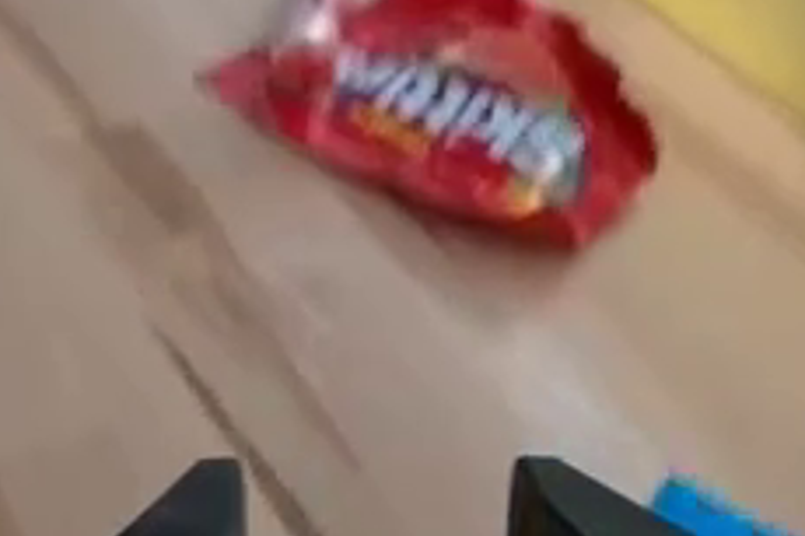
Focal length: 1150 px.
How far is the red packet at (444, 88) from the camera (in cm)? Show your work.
Real size ≈ 7.9 cm
Edges: (295, 2), (631, 197)
Size in the image = √((631 − 295)² + (197 − 2)²) = 388 px
Depth = focal length × real size ÷ size in the image = 1150 × 7.9 ÷ 388 = 23.4 cm
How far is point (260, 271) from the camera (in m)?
0.194
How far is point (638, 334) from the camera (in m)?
0.195
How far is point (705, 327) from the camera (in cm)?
19.8
